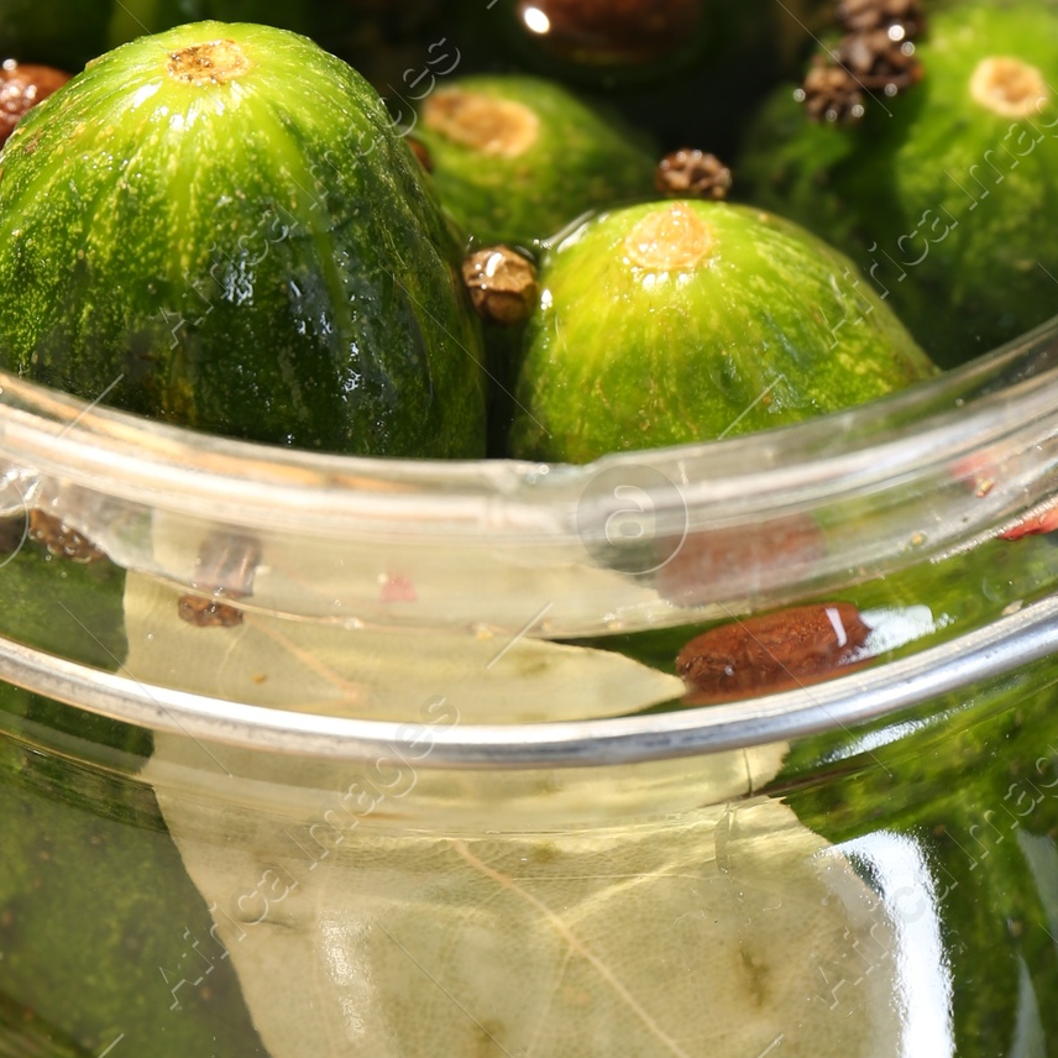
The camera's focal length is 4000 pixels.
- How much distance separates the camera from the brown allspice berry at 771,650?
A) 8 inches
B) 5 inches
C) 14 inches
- A)
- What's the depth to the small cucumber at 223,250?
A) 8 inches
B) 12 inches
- A)
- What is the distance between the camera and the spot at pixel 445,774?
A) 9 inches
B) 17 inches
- A)
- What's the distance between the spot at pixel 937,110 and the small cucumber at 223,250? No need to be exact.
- 2 inches
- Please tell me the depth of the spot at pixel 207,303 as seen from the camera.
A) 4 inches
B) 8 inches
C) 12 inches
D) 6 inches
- B)
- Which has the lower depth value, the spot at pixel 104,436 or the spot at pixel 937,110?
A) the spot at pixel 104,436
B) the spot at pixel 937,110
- A)
